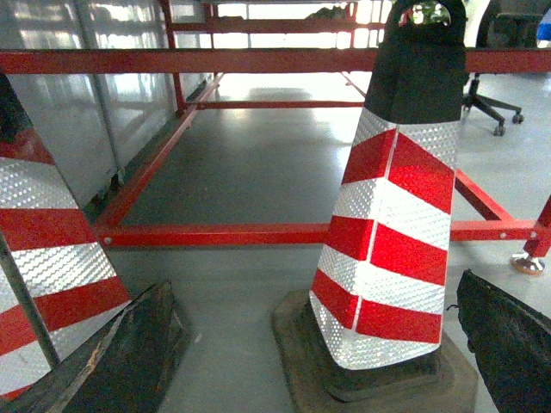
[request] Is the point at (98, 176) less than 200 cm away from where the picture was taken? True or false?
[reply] True
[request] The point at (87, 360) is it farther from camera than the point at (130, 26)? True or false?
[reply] False
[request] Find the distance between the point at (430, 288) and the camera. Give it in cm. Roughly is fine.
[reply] Approximately 57 cm
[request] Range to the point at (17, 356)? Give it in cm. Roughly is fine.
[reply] Approximately 48 cm
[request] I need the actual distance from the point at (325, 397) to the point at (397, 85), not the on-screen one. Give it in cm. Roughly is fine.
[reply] Approximately 54 cm
